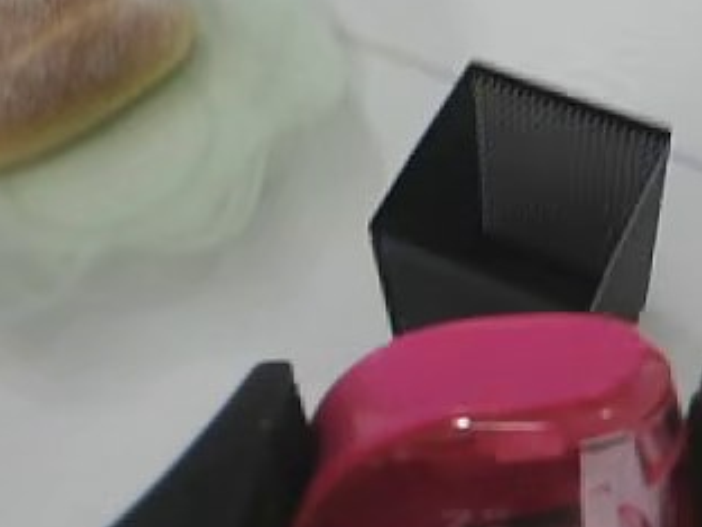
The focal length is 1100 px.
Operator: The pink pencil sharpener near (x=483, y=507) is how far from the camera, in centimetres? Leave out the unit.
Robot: 10.5
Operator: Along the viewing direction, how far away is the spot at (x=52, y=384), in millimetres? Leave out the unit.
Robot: 448
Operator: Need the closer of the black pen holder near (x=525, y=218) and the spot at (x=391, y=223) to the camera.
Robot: spot at (x=391, y=223)
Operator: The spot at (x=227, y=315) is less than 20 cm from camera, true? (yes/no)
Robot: no
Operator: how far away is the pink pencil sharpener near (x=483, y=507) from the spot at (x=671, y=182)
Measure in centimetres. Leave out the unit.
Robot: 37.1
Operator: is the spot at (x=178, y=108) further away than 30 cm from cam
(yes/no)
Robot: yes
